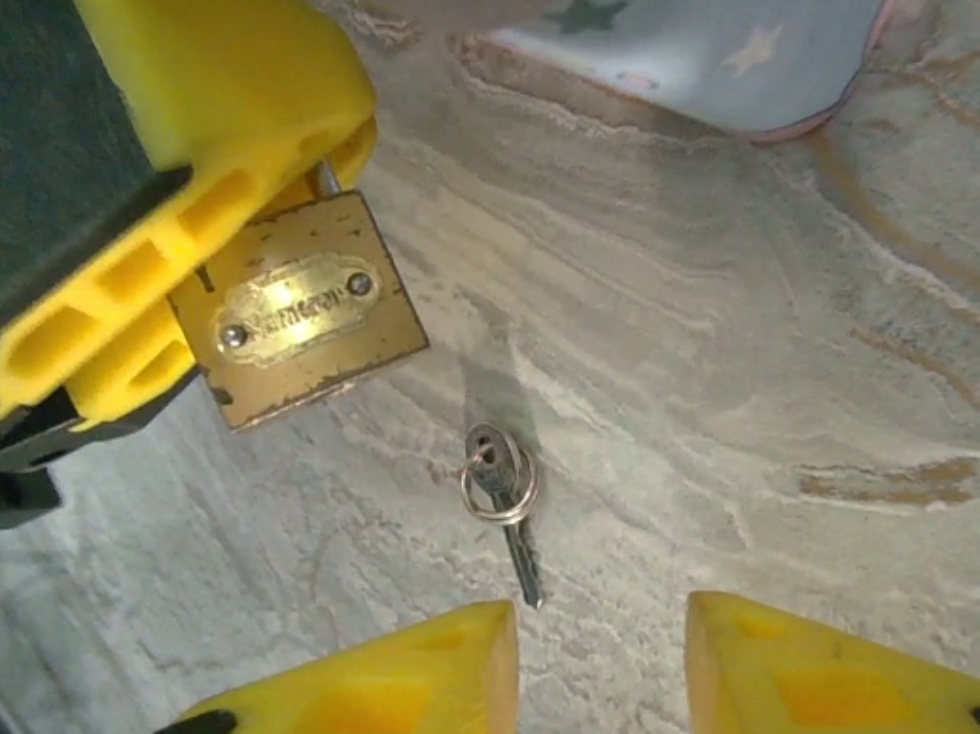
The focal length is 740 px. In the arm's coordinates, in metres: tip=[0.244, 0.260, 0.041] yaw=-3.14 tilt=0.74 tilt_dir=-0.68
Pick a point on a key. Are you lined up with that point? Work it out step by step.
Key: pixel (502, 471)
Spot straight below the gripper: (696, 582)
Offset right in the picture: about -0.038 m
Offset up in the picture: about 0.014 m
Picture right, in the arm's axes = (cos(yaw), sin(yaw)) = (cos(-3.14), sin(-3.14)) = (-1.000, -0.002)
Picture up, in the arm's axes = (-sin(yaw), cos(yaw)) = (0.002, -1.000)
Move = offset right * picture right + offset up * picture up = -0.038 * (-1.000, -0.002) + 0.014 * (0.002, -1.000) = (0.038, -0.014) m
Goal = tip + move = (0.244, 0.260) + (0.038, -0.014) = (0.282, 0.246) m
Length of the move = sqrt(0.038^2 + (-0.014)^2) = 0.040 m
Lined up (within 0.02 m)? 0.040 >= 0.02, so no
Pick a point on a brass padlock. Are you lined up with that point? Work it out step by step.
Brass padlock: pixel (299, 307)
Spot straight below the gripper: (696, 582)
Offset right in the picture: about -0.039 m
Offset up in the picture: about 0.043 m
Picture right, in the arm's axes = (cos(yaw), sin(yaw)) = (cos(-3.14), sin(-3.14)) = (-1.000, -0.002)
Picture up, in the arm's axes = (-sin(yaw), cos(yaw)) = (0.002, -1.000)
Move = offset right * picture right + offset up * picture up = -0.039 * (-1.000, -0.002) + 0.043 * (0.002, -1.000) = (0.039, -0.043) m
Goal = tip + move = (0.244, 0.260) + (0.039, -0.043) = (0.283, 0.217) m
Length of the move = sqrt(0.039^2 + (-0.043)^2) = 0.058 m
Lined up (within 0.02 m)? 0.058 >= 0.02, so no
